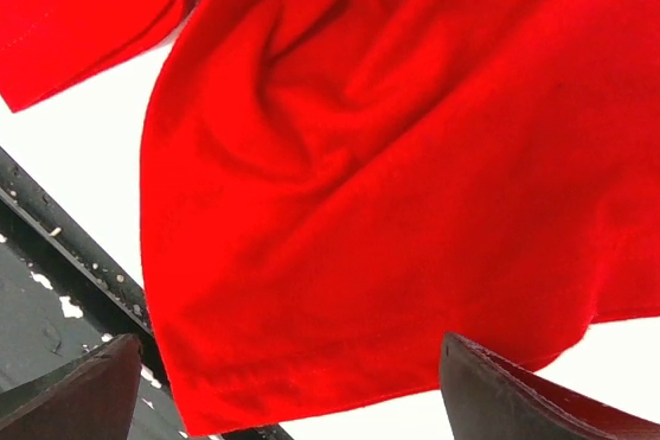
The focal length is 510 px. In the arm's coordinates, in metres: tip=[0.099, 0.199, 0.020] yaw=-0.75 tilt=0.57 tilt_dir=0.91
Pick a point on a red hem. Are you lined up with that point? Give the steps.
Red hem: at (326, 402)
Spot straight below the gripper: (291, 325)
Gap right in the picture ≈ 0.012 m
Gap up in the picture ≈ -0.029 m
Picture right, in the arm's axes = (cos(yaw), sin(yaw)) = (cos(-0.75), sin(-0.75)) = (0.732, -0.682)
Picture up, in the arm's axes = (-sin(yaw), cos(yaw)) = (0.682, 0.732)
Move = gap right × picture right + gap up × picture up = 0.012 × (0.732, -0.682) + (-0.029) × (0.682, 0.732) = (-0.011, -0.029) m
New position = tip + move = (0.099, 0.199) + (-0.011, -0.029) = (0.088, 0.170) m
Length of the move = √((-0.011)² + (-0.029)²) = 0.031 m
Lined up (within 0.02 m)? 0.031 ≥ 0.02, so no
